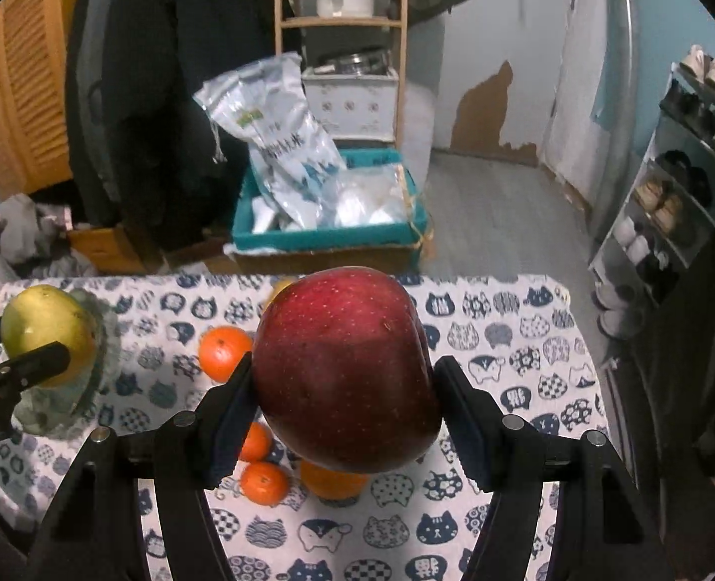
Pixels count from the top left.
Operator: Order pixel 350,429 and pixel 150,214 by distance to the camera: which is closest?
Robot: Depth-wise, of pixel 350,429 and pixel 150,214, the nearer is pixel 350,429.
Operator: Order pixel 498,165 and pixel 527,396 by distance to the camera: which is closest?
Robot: Depth-wise, of pixel 498,165 and pixel 527,396, the nearer is pixel 527,396.
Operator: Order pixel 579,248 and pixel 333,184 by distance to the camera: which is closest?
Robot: Depth-wise, of pixel 579,248 and pixel 333,184, the nearer is pixel 333,184.
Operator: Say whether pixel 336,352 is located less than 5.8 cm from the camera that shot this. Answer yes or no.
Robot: no
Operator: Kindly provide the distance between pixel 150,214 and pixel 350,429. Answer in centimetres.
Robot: The straight-line distance between pixel 150,214 and pixel 350,429 is 68.4 cm.
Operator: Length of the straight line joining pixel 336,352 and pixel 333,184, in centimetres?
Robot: Pixel 336,352 and pixel 333,184 are 50.7 cm apart.
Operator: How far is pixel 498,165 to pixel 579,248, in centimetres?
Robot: From pixel 498,165 to pixel 579,248 it is 68.1 cm.
